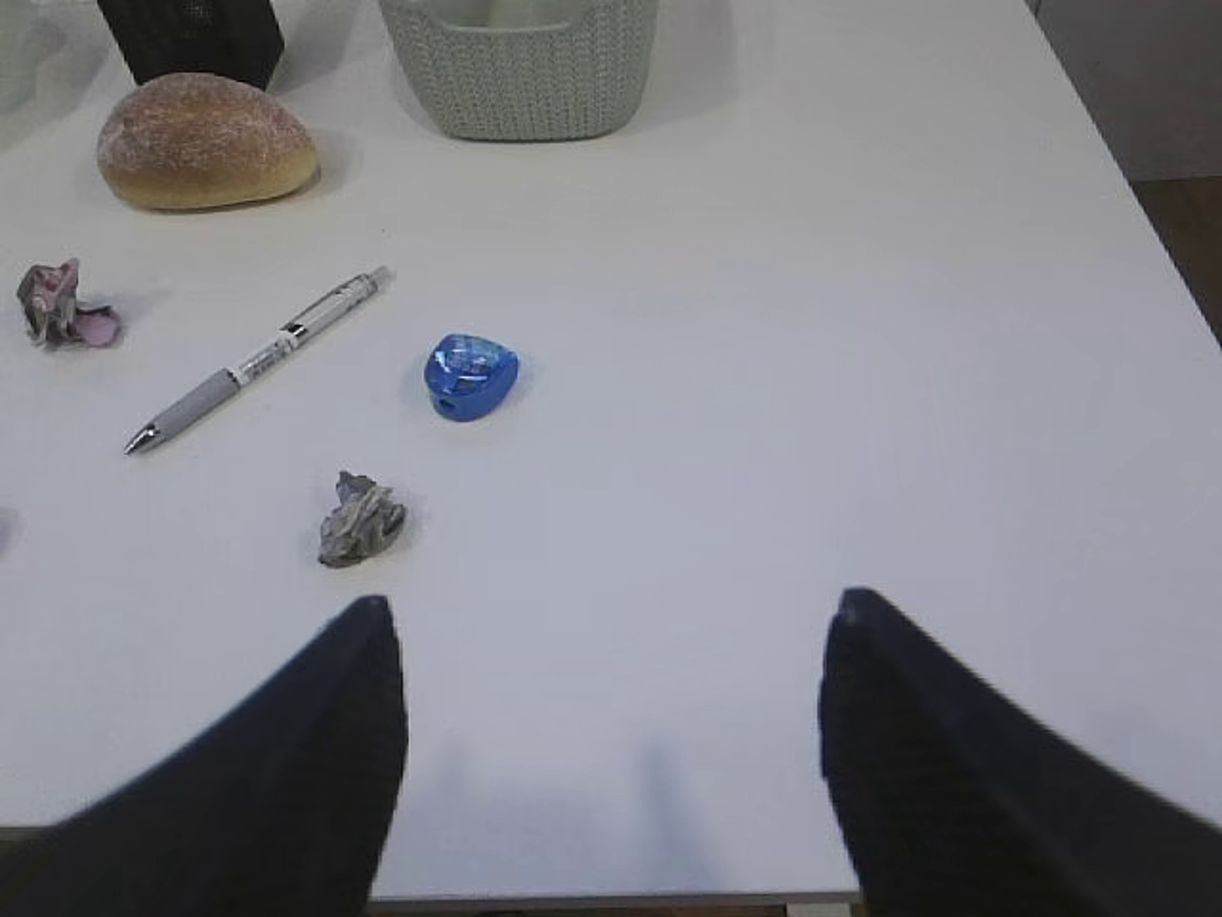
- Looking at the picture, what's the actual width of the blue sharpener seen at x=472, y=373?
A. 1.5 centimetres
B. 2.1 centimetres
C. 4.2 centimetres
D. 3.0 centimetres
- C. 4.2 centimetres
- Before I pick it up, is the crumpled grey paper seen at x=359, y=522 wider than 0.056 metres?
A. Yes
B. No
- B. No
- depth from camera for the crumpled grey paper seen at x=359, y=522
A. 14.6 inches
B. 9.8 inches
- A. 14.6 inches
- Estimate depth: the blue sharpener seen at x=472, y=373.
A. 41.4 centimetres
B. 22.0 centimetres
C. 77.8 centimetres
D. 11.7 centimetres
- A. 41.4 centimetres
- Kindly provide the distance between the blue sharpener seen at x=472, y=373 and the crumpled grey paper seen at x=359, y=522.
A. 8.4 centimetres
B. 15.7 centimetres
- A. 8.4 centimetres
